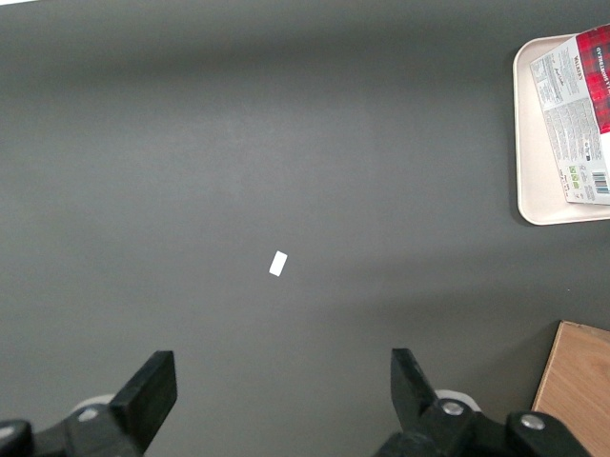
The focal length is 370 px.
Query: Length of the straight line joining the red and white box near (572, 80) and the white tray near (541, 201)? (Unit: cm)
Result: About 16.5 centimeters
